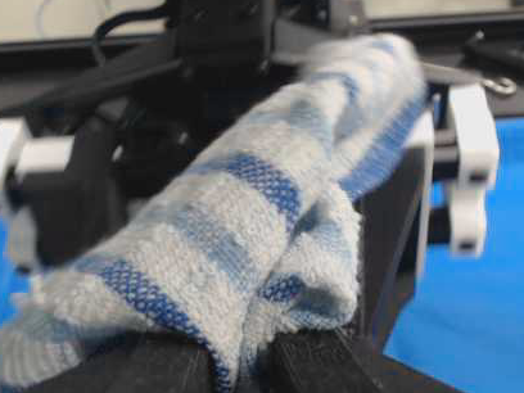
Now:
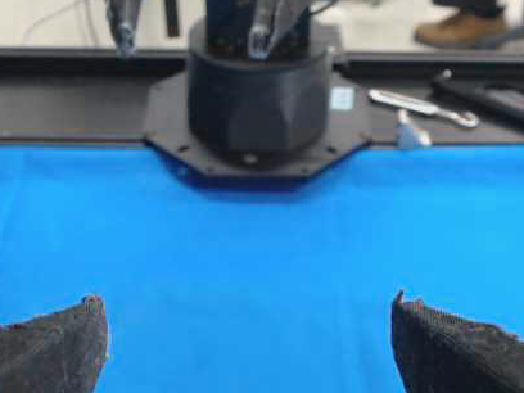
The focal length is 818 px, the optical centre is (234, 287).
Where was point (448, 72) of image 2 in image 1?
[481, 34]
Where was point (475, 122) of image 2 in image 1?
[513, 89]
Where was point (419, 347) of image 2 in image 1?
on the gripper
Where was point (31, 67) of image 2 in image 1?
[38, 61]
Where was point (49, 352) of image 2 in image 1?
on the gripper
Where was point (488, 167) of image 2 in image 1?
out of view
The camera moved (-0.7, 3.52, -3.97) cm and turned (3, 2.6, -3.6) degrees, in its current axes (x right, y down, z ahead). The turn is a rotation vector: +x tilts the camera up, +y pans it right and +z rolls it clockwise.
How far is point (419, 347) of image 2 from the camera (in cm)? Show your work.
Same point in image 1: it moves with the camera, so can't triangulate
Estimated depth ≈ 14.4 cm
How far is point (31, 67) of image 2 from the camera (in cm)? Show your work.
Same point in image 1: (38, 61)
Lens distortion: small
With the camera's turn undone = (38, 61) rotated by (-3, -2.6, 3.6) degrees = (15, 91)
Shift in y = 91 − 67 = 24 px
Pixels from centre = 91 − 287 = -196 px
Depth = (focal length × move down − pixels from centre × move ahead) / shift = (818 × 3.52 − (-196) × (-3.97)) / 24 = (2879.36 − 778.12) / 24 = 2101.24 / 24 = 87.6 cm
